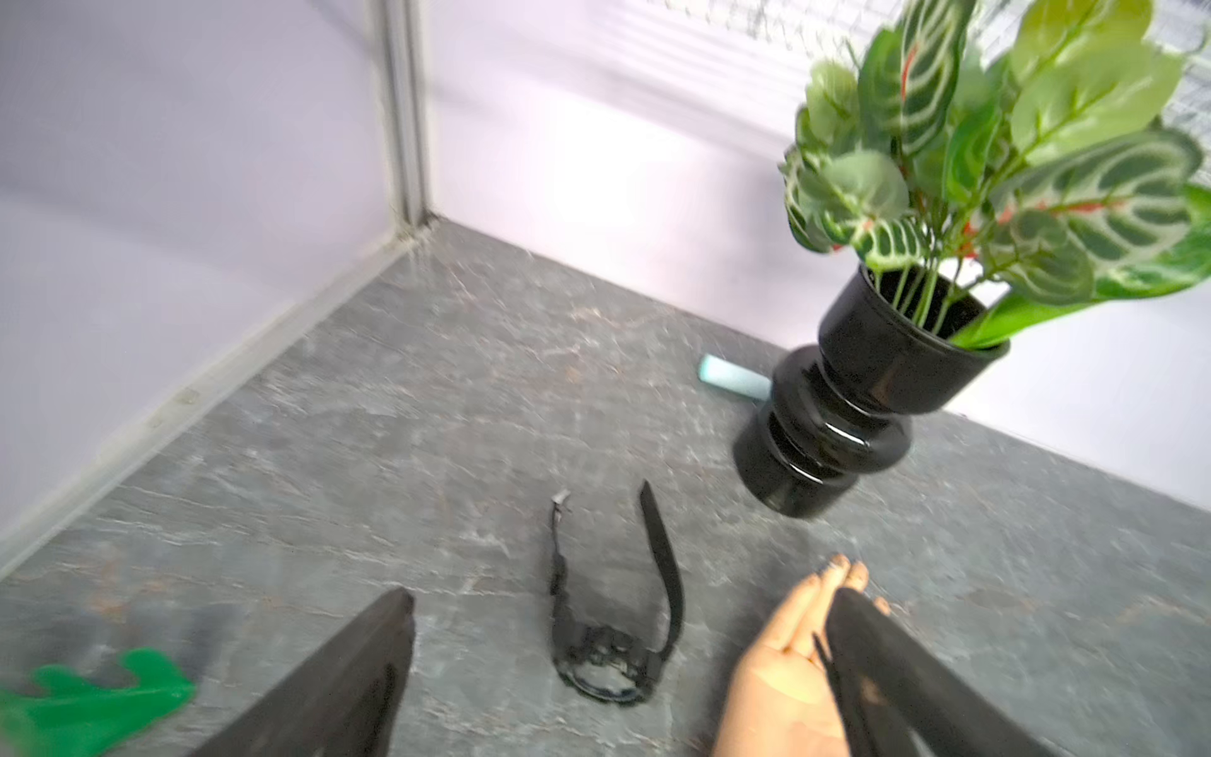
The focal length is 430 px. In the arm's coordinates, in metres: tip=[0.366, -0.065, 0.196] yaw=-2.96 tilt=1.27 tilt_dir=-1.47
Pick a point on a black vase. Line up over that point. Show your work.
Black vase: at (830, 429)
Going straight down, the gripper lands at: (521, 739)
Offset right in the picture ≈ 0.177 m
Offset up in the picture ≈ 0.148 m
Picture right, in the arm's axes = (cos(yaw), sin(yaw)) = (cos(-2.96), sin(-2.96)) = (-0.984, -0.181)
Picture up, in the arm's axes = (-sin(yaw), cos(yaw)) = (0.181, -0.984)
Move = offset right * picture right + offset up * picture up = 0.177 * (-0.984, -0.181) + 0.148 * (0.181, -0.984) = (-0.147, -0.178) m
Goal = tip + move = (0.366, -0.065) + (-0.147, -0.178) = (0.219, -0.243) m
Distance to move = sqrt((-0.147)^2 + (-0.178)^2) = 0.231 m
Lined up already (within 0.02 m)? 0.231 >= 0.02, so no
